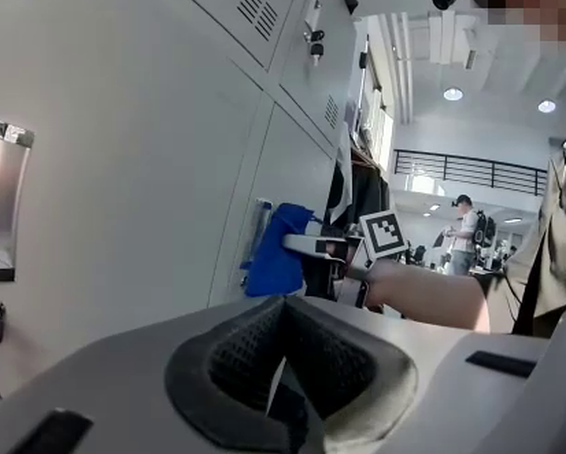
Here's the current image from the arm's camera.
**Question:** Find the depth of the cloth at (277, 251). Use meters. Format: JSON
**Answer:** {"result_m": 0.336}

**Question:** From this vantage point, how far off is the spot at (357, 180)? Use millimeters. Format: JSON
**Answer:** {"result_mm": 1179}

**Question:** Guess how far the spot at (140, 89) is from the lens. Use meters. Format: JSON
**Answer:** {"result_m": 0.130}

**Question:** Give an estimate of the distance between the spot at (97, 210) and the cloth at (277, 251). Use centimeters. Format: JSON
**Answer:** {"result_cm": 25.1}

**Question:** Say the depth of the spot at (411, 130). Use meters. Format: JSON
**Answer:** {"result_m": 3.944}

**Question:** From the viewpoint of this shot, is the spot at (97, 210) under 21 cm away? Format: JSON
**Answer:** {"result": true}

